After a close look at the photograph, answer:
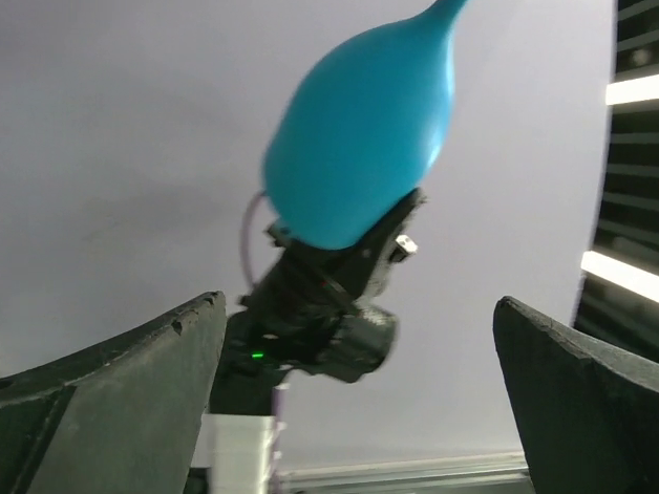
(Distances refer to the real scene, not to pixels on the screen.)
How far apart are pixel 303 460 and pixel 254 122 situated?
22.03 inches

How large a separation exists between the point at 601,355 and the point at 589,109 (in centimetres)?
68.2

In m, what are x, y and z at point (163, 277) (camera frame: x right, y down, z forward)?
(-0.251, 0.046, 0.710)

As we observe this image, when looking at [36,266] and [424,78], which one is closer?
[424,78]

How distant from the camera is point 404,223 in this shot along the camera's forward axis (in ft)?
0.775

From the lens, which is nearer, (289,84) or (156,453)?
(156,453)

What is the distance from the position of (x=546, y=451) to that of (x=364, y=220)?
0.143 m

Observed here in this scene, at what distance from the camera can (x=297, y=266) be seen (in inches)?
11.15

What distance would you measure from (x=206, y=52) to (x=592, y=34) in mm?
547

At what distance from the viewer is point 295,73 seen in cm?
65.2

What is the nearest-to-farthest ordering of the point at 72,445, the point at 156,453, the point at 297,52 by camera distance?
the point at 72,445
the point at 156,453
the point at 297,52

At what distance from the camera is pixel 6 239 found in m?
0.693

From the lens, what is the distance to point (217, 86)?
2.152ft

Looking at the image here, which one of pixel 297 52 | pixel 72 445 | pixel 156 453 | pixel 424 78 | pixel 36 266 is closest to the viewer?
pixel 72 445

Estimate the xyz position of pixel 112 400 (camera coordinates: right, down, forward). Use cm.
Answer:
(-4.1, 2.9, 8.8)

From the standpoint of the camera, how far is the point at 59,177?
0.676 m

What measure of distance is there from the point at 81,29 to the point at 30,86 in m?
0.105

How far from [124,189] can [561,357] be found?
69.0 centimetres

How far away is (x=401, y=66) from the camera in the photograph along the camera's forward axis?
19.5 cm

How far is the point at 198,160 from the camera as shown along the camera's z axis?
2.217ft

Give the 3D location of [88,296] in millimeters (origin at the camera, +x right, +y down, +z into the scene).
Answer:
(-364, 75, 714)

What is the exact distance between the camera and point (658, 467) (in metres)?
0.063

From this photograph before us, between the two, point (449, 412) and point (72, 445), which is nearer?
point (72, 445)
